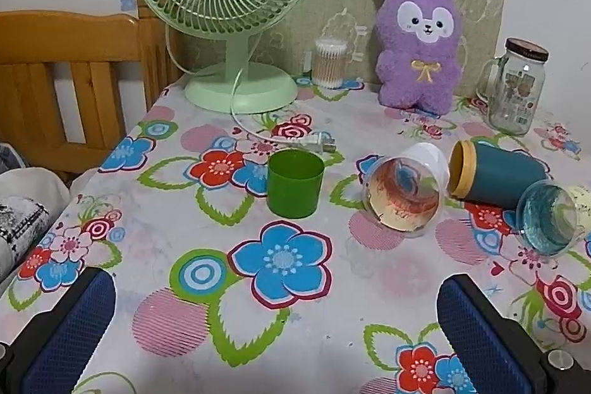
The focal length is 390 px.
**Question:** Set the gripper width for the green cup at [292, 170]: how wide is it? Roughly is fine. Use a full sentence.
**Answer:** A gripper closing on the green cup at [292, 170] needs an opening of about 0.05m.

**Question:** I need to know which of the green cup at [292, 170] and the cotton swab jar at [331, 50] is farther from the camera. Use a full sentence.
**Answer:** Of the green cup at [292, 170] and the cotton swab jar at [331, 50], the more remote from the camera is the cotton swab jar.

